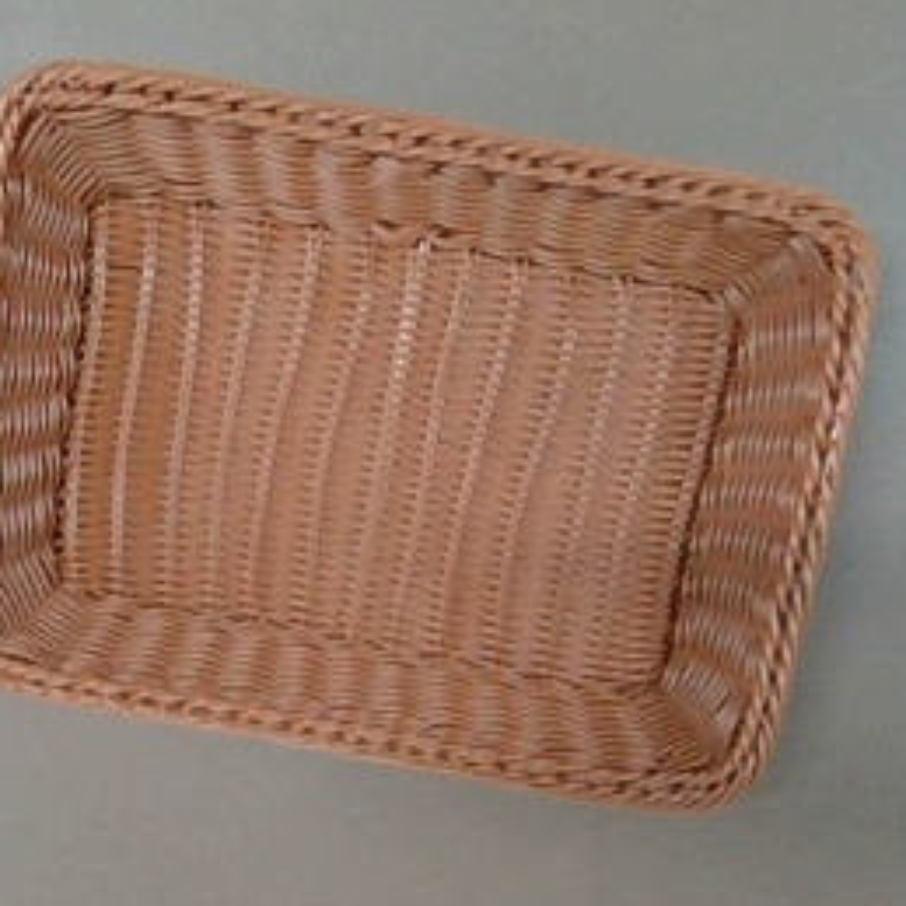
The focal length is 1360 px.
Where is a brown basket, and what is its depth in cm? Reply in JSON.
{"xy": [400, 439], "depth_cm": 58.3}
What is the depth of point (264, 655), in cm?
58.6
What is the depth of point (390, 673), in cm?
59.0
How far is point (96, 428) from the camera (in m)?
0.589
